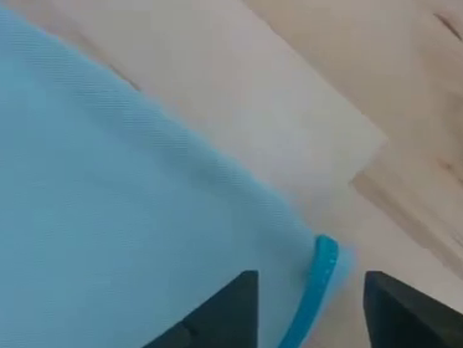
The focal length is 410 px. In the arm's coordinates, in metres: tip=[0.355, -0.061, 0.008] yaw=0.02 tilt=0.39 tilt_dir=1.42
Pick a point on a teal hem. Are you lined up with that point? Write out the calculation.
Teal hem: pixel (323, 266)
Spot straight below the gripper: (301, 275)
Offset right in the picture ≈ 0.007 m
Offset up in the picture ≈ 0.003 m
Picture right, in the arm's axes = (cos(yaw), sin(yaw)) = (cos(0.02), sin(0.02)) = (1.000, 0.020)
Picture up, in the arm's axes = (-sin(yaw), cos(yaw)) = (-0.020, 1.000)
Move = offset right · picture right + offset up · picture up = 0.007 · (1.000, 0.020) + 0.003 · (-0.020, 1.000) = (0.007, 0.003) m
Goal = tip + move = (0.355, -0.061) + (0.007, 0.003) = (0.362, -0.058) m
Length of the move = √(0.007² + 0.003²) = 0.008 m
Lined up (within 0.02 m)? 0.008 < 0.02, so yes
